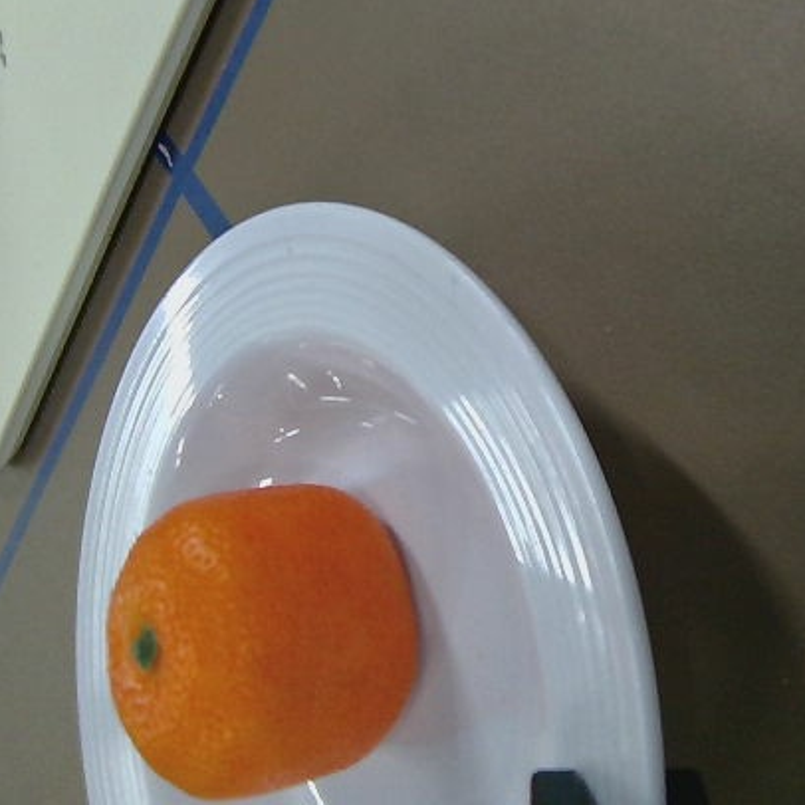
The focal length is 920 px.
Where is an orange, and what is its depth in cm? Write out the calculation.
Position in the image: (262, 631)
Edge pixels: (110, 669), (413, 608)
Size in pixels = √((413 − 110)² + (669 − 608)²) = 309 px
Physical size ≈ 6.2 cm
Depth = focal length × physical size / size in pixels = 920 × 6.2 / 309 = 18.5 cm
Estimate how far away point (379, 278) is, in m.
0.179
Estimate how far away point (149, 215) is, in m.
0.356
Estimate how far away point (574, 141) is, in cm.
22.2
